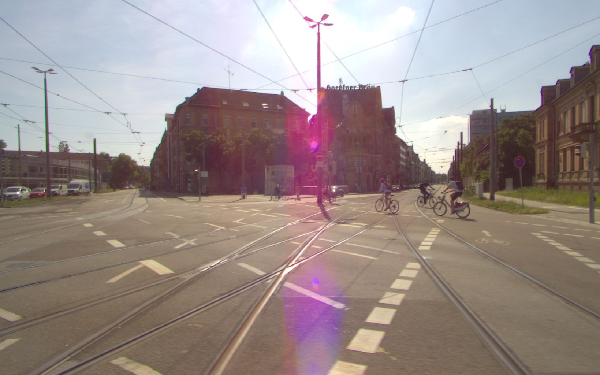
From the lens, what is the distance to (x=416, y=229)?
39.4ft

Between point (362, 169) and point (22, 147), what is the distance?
212 feet

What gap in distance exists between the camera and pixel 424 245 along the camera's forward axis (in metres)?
8.85

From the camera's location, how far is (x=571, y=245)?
9205 mm

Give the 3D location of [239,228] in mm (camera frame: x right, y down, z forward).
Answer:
(-2164, 1409, 12879)

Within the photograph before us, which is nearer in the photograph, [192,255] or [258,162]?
[192,255]

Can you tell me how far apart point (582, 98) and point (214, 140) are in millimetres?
46248

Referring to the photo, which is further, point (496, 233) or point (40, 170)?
point (40, 170)

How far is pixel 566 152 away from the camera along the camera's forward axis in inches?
1608

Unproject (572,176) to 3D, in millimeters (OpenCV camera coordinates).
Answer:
(29800, -1174, 38358)

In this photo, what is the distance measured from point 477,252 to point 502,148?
199ft

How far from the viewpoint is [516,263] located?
6.82m

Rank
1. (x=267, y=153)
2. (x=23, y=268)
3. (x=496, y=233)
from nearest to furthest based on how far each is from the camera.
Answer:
(x=23, y=268) → (x=496, y=233) → (x=267, y=153)

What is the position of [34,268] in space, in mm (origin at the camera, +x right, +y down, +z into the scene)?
(-4943, 1449, 6841)

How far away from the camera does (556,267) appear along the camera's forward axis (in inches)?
256

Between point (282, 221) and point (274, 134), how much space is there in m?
57.9

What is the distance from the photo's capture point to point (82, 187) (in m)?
62.1

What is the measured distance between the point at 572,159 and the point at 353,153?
43.5 metres

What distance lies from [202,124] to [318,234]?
59607 millimetres

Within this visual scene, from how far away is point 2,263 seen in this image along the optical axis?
7.50 m

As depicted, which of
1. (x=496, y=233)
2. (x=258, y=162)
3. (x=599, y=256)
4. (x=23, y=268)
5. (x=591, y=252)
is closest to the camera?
(x=23, y=268)

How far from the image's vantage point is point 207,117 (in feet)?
220
